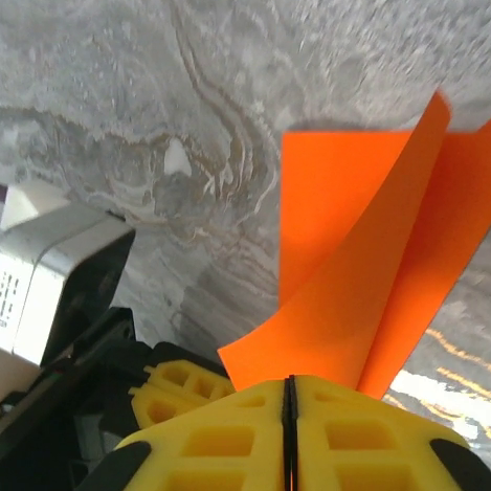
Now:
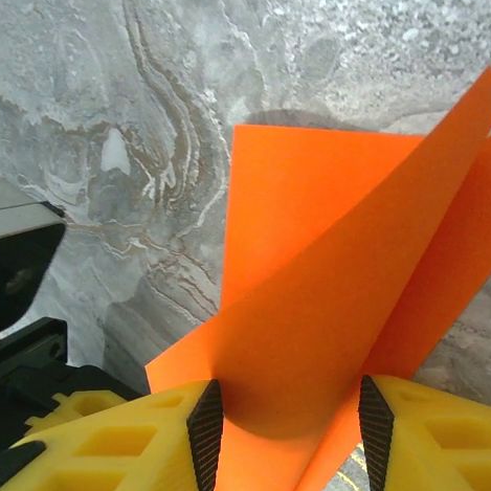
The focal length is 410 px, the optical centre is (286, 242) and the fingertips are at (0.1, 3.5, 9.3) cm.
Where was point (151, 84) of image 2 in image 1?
[206, 99]
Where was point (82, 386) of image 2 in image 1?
[163, 358]
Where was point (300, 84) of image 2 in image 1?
[334, 93]
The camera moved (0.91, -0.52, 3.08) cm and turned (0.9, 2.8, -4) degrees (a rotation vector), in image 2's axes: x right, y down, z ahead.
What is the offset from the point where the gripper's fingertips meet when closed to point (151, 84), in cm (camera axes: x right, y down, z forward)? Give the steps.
Match in image 1: (206, 99)
Lens distortion: small
With the camera's turn undone = (206, 99) rotated by (-0.9, -2.8, 4) degrees = (196, 99)
Parallax in x = 196 - 151 = 45 px
Pixels from centre = 196 - 286 = -90 px
Depth = (focal length * move right - pixels from centre * move ahead) / parallax = (410 * 0.91 - (-90) * 3.08) / 45 = (373.1 - (-277.2)) / 45 = 650.3 / 45 = 14.5 cm
Right of the camera = (x - centre x) * depth / focal length = (151 - 286) * 14.5 / 410 = -4.8 cm
Down from the camera = (y - centre y) * depth / focal length = (84 - 242) * 14.5 / 410 = -5.6 cm
From the fingertips = (right, down, depth) - fingertips = (-4.8, -5.6, 14.5) - (0.1, 3.5, 9.3) = (-4.9, -9.1, 5.2) cm
Between the fingers? no
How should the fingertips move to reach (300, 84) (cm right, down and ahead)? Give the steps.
Match in image 1: (334, 93)
Lens distortion: small
With the camera's turn undone = (334, 93) rotated by (-0.9, -2.8, 4) degrees = (324, 104)
Parallax in x = 324 - 300 = 24 px
Pixels from centre = 324 - 286 = 38 px
Depth = (focal length * move right - pixels from centre * move ahead) / parallax = (410 * 0.91 - 38 * 3.08) / 24 = (373.1 - 117.04) / 24 = 256.06 / 24 = 10.7 cm
Right of the camera = (x - centre x) * depth / focal length = (300 - 286) * 10.7 / 410 = 0.4 cm
Down from the camera = (y - centre y) * depth / focal length = (84 - 242) * 10.7 / 410 = -4.1 cm
From the fingertips = (right, down, depth) - fingertips = (0.4, -4.1, 10.7) - (0.1, 3.5, 9.3) = (0.3, -7.6, 1.4) cm
Between the fingers? no
